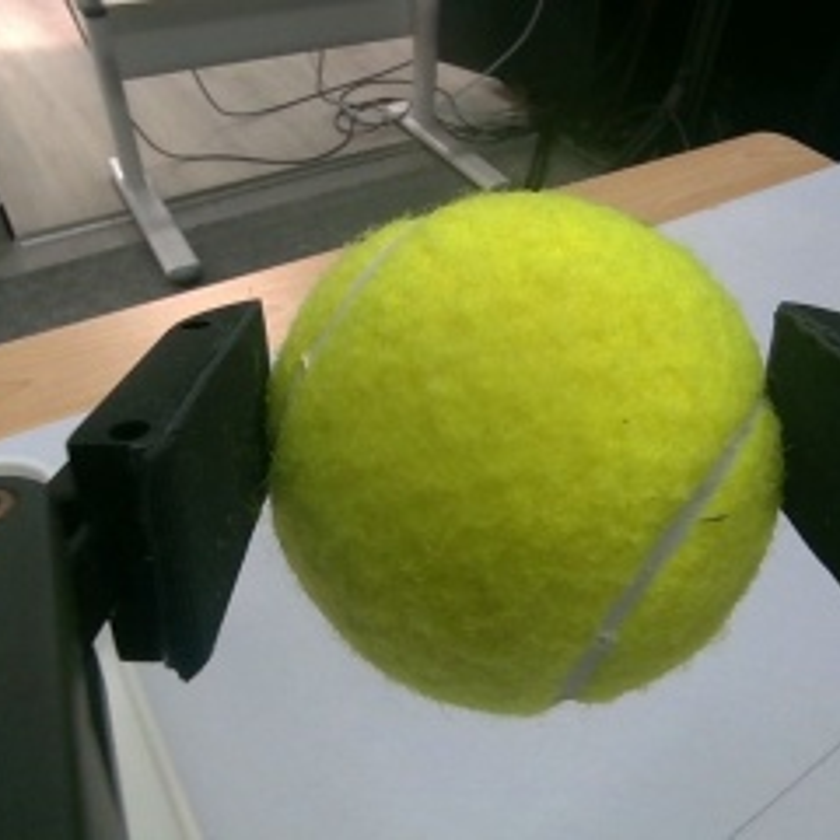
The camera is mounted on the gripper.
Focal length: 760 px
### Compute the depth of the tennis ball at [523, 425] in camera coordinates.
8.6 cm

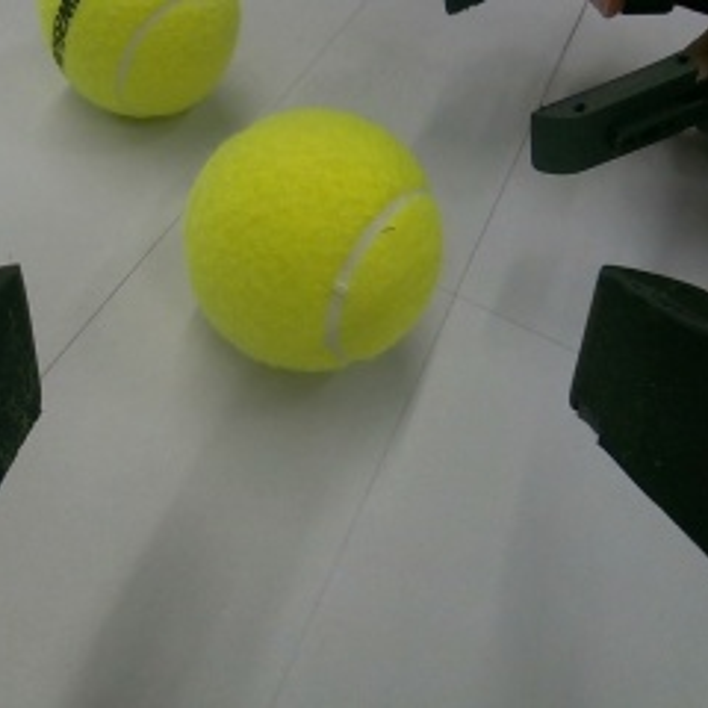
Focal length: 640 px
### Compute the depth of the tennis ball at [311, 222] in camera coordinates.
13.8 cm

